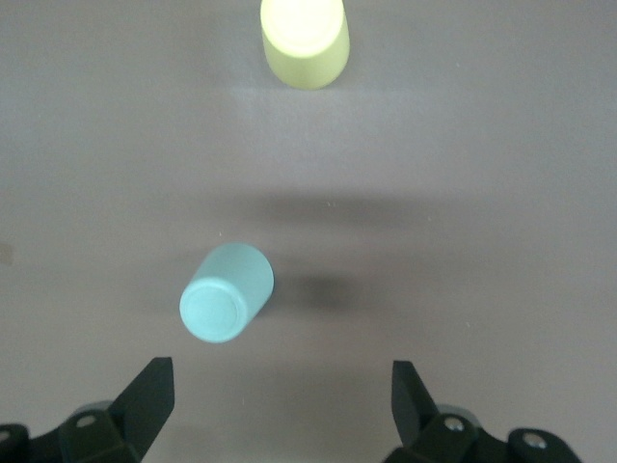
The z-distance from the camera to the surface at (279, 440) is 41 cm.
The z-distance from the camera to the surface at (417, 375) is 13 cm.
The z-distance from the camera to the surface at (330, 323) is 38 cm.
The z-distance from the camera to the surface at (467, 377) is 39 cm.
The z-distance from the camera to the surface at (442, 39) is 32 cm.
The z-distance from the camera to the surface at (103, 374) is 41 cm.
